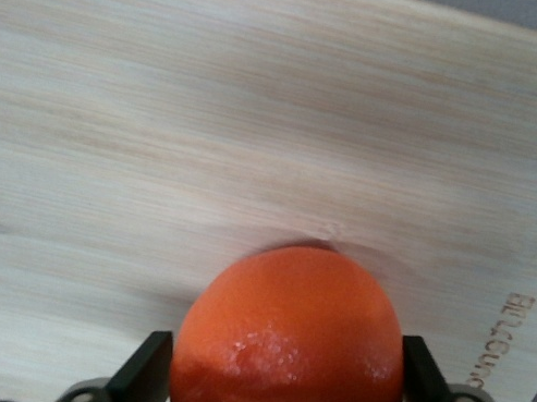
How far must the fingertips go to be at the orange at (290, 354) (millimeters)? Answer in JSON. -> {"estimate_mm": 55}
